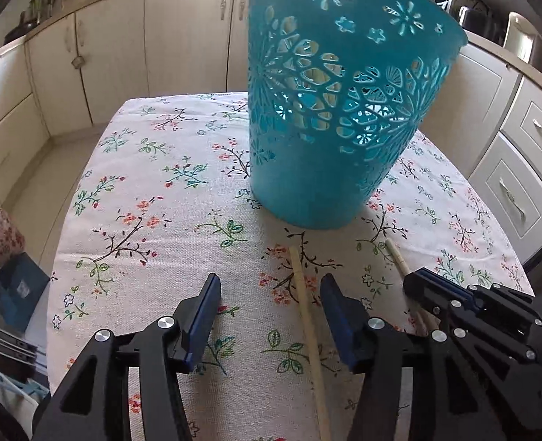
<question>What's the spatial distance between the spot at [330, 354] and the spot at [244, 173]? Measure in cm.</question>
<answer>15.3 cm or so.</answer>
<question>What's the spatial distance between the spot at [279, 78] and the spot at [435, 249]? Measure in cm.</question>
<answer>19.1 cm or so.</answer>
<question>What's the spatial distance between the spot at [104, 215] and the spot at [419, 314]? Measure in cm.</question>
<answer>24.6 cm or so.</answer>
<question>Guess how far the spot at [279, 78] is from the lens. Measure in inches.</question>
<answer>It's about 3.6 in away.</answer>
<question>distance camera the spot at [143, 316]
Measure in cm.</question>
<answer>10.5 cm, roughly.</answer>
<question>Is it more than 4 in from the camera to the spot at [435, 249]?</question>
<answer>yep</answer>
